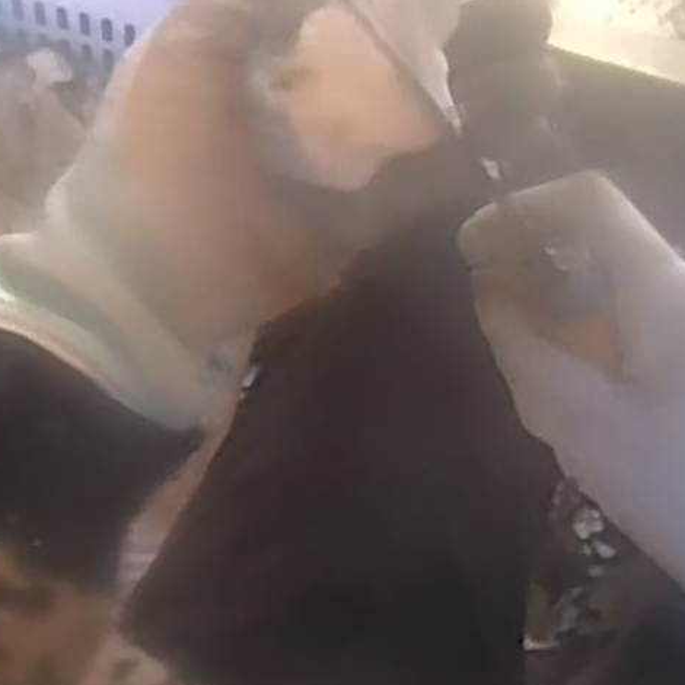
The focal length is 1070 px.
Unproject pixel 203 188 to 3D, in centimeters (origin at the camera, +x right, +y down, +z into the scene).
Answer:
(-3.4, -3.8, 25.7)

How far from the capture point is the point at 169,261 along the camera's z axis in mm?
256

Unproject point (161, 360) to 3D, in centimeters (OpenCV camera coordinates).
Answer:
(-4.4, 0.4, 25.7)

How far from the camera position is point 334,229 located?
28.6cm

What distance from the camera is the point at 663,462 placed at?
11.58 inches

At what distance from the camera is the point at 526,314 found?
1.002 feet

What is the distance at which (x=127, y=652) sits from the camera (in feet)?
1.281

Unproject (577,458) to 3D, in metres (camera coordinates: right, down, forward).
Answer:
(0.063, 0.031, 0.307)

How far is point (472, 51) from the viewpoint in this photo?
0.282m

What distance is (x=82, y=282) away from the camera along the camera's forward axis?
0.824 ft

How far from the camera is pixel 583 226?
287 mm

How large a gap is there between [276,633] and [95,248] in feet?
0.547

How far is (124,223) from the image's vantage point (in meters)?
0.252
